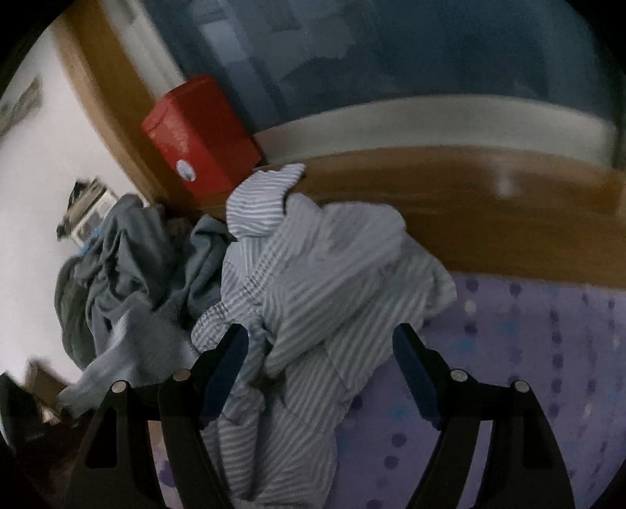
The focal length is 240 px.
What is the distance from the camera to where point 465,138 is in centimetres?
20.5

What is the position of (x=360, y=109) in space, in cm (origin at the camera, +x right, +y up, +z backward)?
(5.5, 19.0, -24.7)

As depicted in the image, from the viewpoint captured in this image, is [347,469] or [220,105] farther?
[220,105]

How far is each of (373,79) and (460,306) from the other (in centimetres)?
25.8

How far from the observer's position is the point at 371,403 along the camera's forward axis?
156 mm

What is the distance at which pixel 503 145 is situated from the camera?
0.181 m

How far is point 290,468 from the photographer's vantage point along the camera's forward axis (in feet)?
0.438

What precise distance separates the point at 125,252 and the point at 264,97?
0.289 m

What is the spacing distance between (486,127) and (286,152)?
0.940ft

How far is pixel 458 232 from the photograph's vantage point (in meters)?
0.174

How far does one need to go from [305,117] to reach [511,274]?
31.1 centimetres

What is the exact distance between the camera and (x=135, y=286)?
0.784 feet

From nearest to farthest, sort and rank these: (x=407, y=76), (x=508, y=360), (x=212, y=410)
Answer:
(x=212, y=410) < (x=508, y=360) < (x=407, y=76)

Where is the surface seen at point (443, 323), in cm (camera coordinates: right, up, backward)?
(10.2, -4.7, -17.0)

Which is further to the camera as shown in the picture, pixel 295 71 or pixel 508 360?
pixel 295 71

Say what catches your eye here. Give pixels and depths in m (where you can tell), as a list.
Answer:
- red box (199, 136): 0.266 m
- purple dotted sheet (528, 353)
- blue-and-white striped shirt (321, 282)
- wooden ledge (489, 203): 0.149 m

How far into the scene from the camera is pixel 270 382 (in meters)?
0.183

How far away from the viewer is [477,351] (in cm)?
14.4
